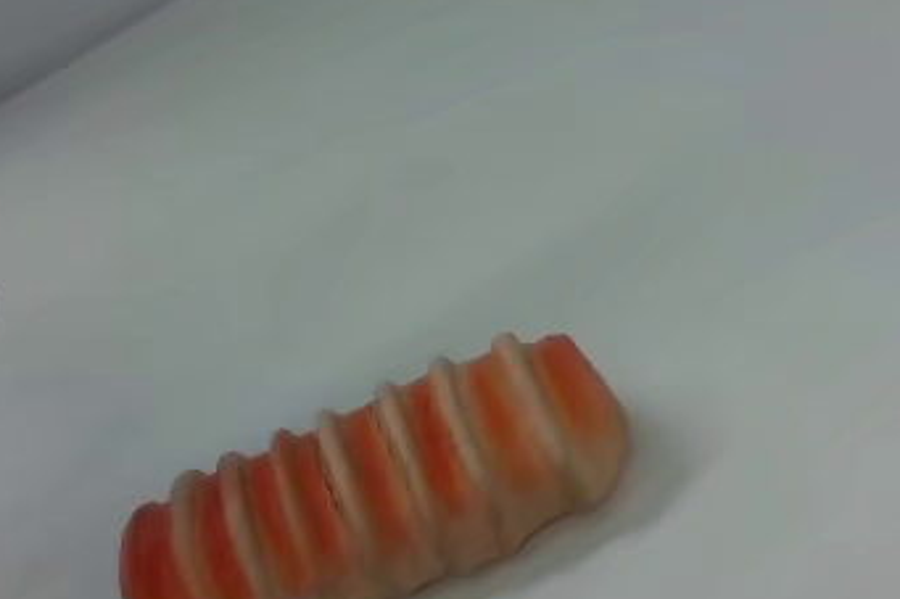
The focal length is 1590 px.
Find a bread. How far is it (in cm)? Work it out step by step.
Pixel: (384, 489)
Endpoints: (332, 413), (411, 592)
Apparent size = √((411 − 332)² + (592 − 413)²) = 196 px
True size ≈ 5.5 cm
Distance from the camera = focal length × true size / apparent size = 1590 × 5.5 / 196 = 44.6 cm
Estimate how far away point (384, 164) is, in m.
0.646
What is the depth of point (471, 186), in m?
0.603
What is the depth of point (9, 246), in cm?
72.8
